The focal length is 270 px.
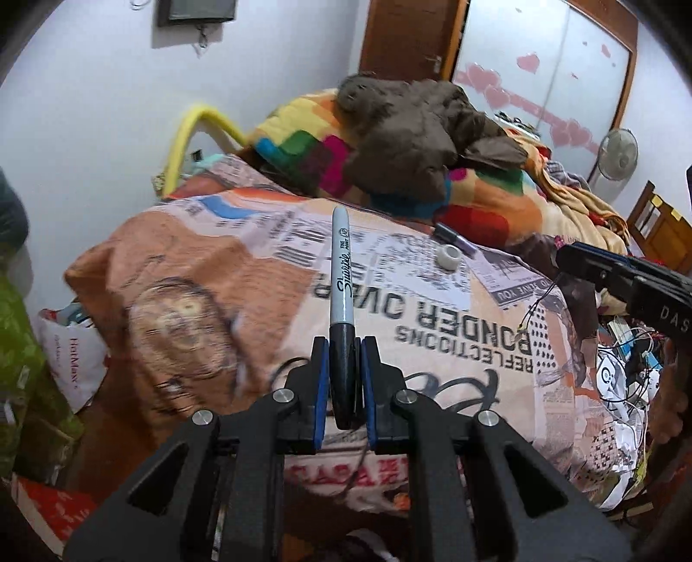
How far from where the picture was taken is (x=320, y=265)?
1.235 ft

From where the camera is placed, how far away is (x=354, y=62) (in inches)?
82.79

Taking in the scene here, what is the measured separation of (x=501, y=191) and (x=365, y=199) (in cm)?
31.8

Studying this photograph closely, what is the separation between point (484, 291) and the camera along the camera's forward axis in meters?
0.379

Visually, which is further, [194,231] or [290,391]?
[194,231]

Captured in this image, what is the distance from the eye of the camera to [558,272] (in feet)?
1.549

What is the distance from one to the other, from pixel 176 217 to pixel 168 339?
8.33 inches

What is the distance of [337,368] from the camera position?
0.110 m

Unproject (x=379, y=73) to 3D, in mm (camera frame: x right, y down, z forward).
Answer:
(334, -2122, 2132)

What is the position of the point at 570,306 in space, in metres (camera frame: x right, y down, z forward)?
(0.511, 0.062, 0.445)

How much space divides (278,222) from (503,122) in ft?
5.764

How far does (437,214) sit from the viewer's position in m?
0.538

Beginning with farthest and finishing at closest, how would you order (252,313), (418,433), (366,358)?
(252,313) → (366,358) → (418,433)

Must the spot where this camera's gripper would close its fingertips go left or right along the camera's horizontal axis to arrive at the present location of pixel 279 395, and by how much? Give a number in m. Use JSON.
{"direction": "left", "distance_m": 0.022}

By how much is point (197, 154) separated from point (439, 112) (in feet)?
3.791

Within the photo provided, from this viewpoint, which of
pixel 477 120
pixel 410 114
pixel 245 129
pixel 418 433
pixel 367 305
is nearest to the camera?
pixel 418 433

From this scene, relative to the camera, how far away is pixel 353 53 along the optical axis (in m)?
2.026

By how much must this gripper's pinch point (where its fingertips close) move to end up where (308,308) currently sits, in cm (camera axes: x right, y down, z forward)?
(-4.6, 0.1, 19.2)

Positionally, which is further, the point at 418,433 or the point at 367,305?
the point at 367,305

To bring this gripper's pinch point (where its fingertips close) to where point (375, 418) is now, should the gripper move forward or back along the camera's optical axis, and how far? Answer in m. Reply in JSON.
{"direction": "back", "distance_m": 0.058}

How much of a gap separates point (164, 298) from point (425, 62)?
2.867m

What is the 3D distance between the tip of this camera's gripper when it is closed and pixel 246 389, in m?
0.203

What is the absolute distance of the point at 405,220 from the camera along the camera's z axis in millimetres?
478

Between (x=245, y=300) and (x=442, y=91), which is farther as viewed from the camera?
(x=442, y=91)

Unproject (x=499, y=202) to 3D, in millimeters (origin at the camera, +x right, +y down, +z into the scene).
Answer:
(340, -170, 505)

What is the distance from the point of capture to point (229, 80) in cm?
98.9

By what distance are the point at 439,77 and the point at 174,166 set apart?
2450 mm
